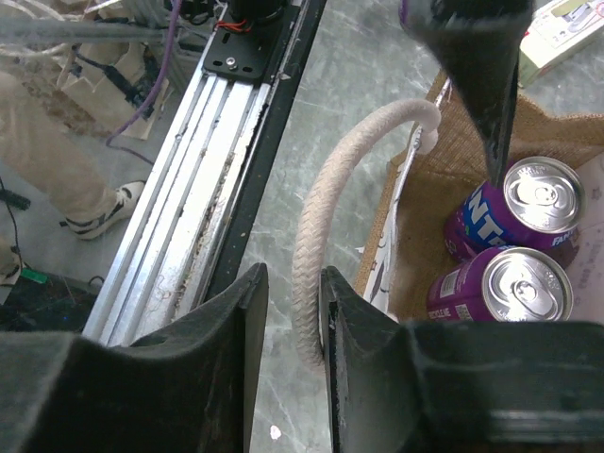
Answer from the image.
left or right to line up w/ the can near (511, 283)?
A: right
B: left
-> A
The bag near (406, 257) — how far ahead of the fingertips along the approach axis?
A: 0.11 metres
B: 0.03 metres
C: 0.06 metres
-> A
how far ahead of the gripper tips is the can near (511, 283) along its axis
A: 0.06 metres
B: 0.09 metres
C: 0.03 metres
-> C
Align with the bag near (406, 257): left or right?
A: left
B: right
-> B
